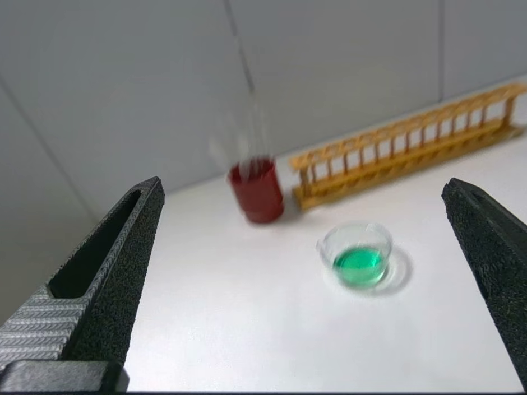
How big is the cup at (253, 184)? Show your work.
Actual size ≈ 10.6 cm
Edge pixels: (248, 161), (264, 223)
Apparent size = √((264 − 248)² + (223 − 161)²) = 64 px
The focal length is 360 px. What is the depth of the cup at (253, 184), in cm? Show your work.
Depth = focal length × actual size / apparent size = 360 × 10.6 / 64 = 59.6 cm
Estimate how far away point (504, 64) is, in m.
0.78
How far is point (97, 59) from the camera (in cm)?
61.5
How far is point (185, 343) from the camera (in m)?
0.44
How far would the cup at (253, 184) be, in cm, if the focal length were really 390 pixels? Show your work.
Depth = focal length × actual size / apparent size = 390 × 10.6 / 64 = 64.6 cm
